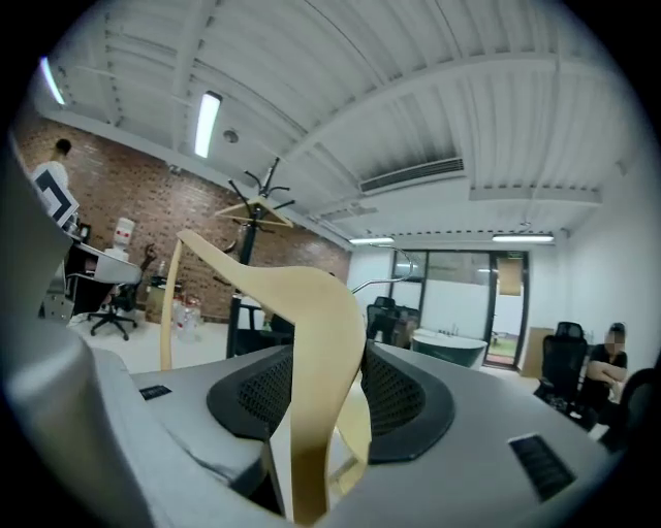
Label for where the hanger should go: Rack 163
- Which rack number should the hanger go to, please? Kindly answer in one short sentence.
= The hanger should go to rack 163.
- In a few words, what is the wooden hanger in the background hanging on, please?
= On a black coat stand
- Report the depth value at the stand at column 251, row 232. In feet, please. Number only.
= 3.3
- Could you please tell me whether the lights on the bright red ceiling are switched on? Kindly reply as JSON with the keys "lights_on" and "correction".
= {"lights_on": true, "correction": "The ceiling is white, not bright red."}
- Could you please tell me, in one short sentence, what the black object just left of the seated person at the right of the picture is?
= It is a black office chair.
